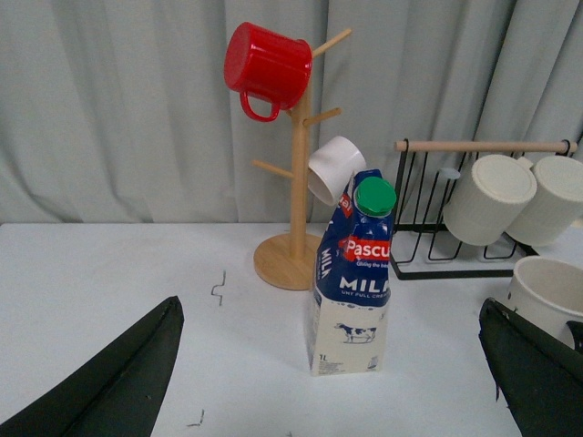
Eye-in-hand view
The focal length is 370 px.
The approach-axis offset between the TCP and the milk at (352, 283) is 14.6 centimetres.
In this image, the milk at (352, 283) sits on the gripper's right.
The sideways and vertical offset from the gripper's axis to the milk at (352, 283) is 3.9 centimetres right and 11.4 centimetres down.
